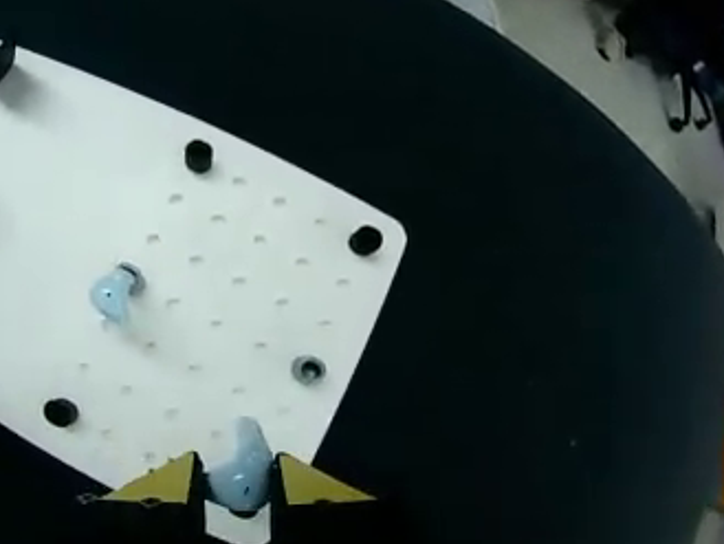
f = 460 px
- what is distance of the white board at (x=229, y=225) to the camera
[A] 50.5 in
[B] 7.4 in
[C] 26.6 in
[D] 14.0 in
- [B]
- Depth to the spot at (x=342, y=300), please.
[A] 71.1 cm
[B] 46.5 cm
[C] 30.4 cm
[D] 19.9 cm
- [D]
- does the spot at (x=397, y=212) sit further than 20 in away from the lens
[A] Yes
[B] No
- [B]
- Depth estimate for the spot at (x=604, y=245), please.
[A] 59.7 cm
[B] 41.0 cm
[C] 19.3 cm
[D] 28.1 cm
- [D]
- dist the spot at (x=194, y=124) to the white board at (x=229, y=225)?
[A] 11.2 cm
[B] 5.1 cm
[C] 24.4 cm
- [B]
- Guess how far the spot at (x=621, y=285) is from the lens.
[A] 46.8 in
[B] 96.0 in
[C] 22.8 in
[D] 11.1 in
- [D]
